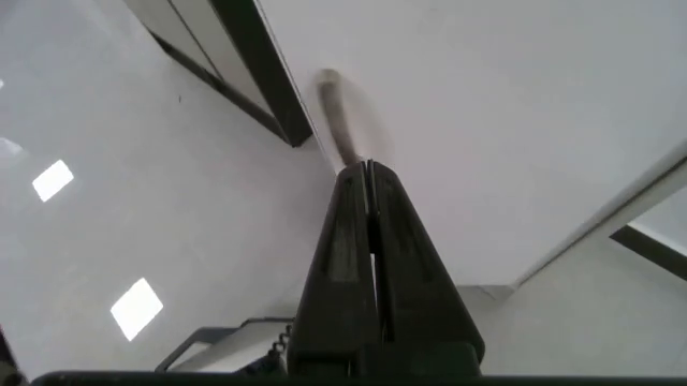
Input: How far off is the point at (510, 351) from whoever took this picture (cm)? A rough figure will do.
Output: The depth is 69 cm.
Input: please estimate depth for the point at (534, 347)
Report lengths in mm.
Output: Depth: 678 mm.
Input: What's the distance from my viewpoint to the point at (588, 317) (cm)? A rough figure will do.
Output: That's 67 cm.
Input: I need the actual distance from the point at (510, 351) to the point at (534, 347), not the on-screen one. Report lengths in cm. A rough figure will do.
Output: About 4 cm apart.
